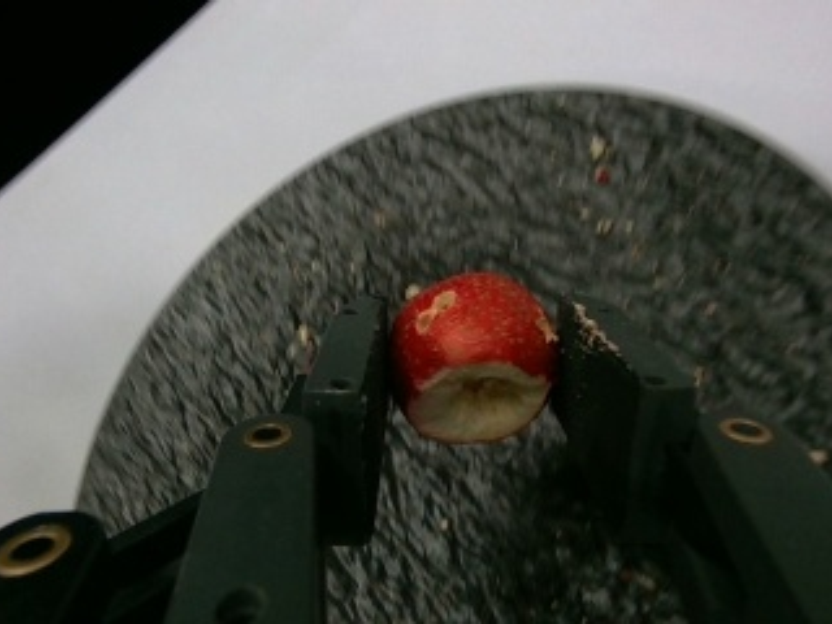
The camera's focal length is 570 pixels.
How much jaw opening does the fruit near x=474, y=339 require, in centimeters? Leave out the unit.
2.7
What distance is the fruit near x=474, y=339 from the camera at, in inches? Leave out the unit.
3.5
